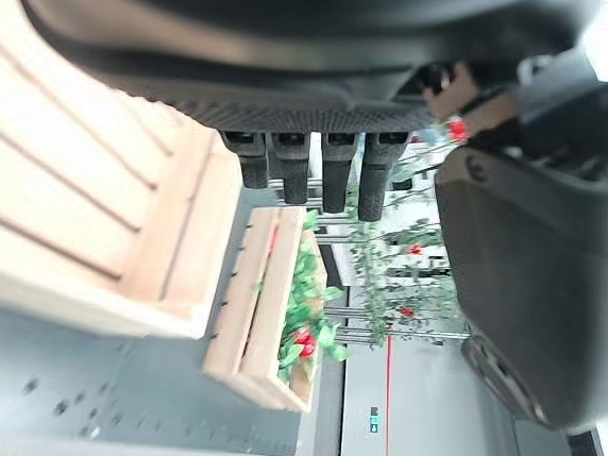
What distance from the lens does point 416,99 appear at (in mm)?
62

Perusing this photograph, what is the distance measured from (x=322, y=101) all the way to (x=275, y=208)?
691 millimetres

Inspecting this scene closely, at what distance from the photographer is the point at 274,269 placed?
0.644 m

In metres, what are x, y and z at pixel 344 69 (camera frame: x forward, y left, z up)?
(0.053, -0.007, 0.026)

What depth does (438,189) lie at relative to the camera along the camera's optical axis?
0.251ft

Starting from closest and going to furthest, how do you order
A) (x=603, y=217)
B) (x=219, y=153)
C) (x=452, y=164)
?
1. (x=603, y=217)
2. (x=452, y=164)
3. (x=219, y=153)

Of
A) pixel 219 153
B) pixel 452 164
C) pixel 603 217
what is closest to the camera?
pixel 603 217

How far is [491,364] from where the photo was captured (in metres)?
0.084

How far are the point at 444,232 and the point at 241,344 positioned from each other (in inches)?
21.16

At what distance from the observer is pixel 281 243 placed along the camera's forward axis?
26.81 inches

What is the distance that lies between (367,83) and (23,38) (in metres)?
0.395

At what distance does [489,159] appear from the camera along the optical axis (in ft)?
0.194

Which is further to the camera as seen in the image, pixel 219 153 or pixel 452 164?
pixel 219 153

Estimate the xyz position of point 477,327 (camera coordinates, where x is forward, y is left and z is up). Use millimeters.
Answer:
(83, -45, -26)

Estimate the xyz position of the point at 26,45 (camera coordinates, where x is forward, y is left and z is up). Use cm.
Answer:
(30.5, 25.8, 17.0)

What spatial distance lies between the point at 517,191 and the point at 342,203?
10.4cm

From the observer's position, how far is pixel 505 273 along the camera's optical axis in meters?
0.068

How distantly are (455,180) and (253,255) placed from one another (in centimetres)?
62.6

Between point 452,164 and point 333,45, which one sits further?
point 452,164

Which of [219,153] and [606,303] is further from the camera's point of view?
[219,153]

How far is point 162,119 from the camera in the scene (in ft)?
1.560

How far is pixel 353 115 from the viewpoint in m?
0.069

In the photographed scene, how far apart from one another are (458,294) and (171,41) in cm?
8.5
